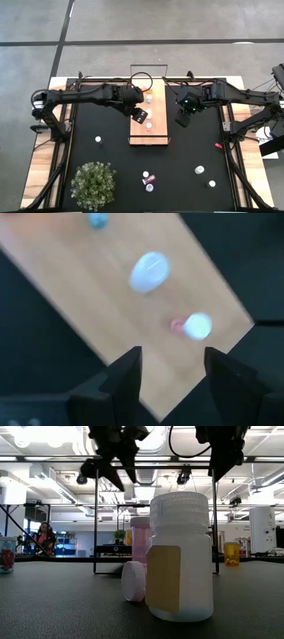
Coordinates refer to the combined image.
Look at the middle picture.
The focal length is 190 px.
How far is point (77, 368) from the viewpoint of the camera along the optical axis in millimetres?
255

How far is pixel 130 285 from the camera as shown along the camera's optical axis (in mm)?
240

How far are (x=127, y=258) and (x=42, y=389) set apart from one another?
198 mm

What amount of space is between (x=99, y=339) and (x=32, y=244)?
0.128m

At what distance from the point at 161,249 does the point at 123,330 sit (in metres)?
0.117

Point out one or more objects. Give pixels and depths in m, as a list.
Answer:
- white bottle [149, 272]: 0.183 m
- white cap [196, 325]: 0.192 m

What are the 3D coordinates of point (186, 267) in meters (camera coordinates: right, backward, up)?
(0.060, -0.256, 0.071)

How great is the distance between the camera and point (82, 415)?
40 millimetres

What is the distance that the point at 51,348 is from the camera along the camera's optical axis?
25.1 cm

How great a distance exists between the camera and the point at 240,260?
326 millimetres

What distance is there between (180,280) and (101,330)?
0.122 metres

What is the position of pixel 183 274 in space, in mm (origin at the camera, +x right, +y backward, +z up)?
(56, -255, 61)

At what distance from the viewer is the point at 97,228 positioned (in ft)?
0.762

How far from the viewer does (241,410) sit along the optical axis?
0.066 metres

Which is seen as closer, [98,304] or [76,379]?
[98,304]

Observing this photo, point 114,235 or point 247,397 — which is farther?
point 114,235

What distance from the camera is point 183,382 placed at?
0.253m
